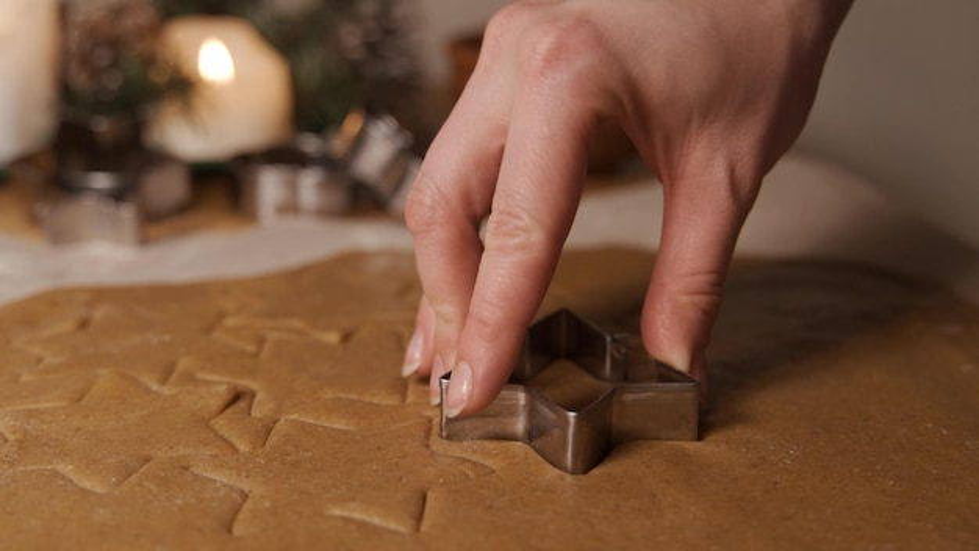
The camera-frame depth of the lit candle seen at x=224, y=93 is 769 millimetres.
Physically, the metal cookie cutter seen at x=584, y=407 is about 74 millimetres in length.
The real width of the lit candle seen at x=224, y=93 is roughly 63 millimetres.
